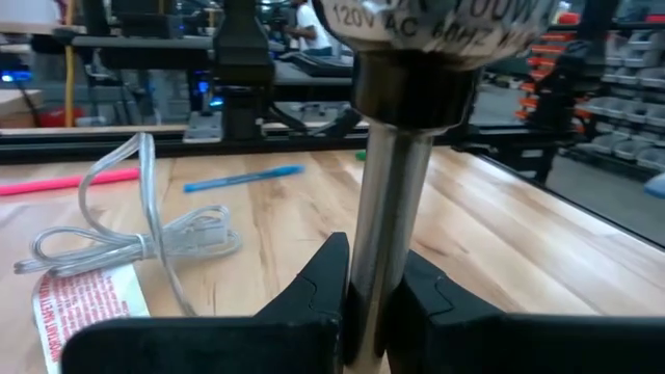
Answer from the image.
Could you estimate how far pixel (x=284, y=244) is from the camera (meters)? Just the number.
0.276
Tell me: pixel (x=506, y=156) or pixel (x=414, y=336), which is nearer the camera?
pixel (x=414, y=336)
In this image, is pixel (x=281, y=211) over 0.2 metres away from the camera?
Yep
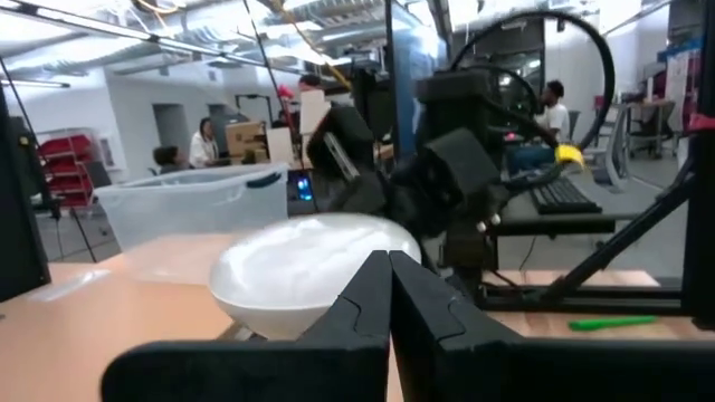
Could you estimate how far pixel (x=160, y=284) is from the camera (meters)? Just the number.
0.855
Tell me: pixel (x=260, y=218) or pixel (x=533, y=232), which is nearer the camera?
pixel (x=260, y=218)
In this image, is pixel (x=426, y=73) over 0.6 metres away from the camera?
Yep
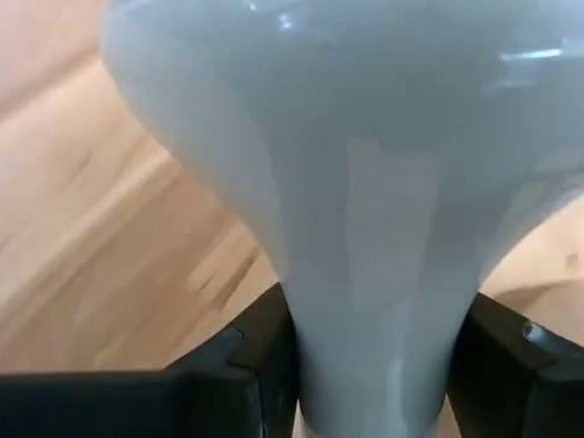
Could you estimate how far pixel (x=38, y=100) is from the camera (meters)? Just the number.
0.152
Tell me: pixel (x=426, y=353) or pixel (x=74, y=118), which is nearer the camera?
pixel (x=426, y=353)
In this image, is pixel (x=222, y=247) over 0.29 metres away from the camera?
Nope
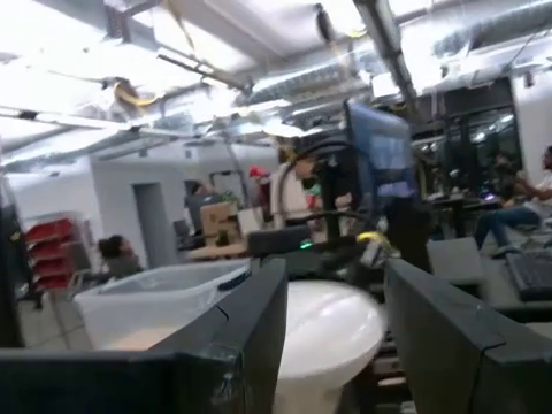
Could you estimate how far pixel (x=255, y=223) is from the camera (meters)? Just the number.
2.272
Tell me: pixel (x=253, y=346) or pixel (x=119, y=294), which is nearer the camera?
pixel (x=253, y=346)
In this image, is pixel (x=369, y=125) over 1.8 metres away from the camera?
Nope
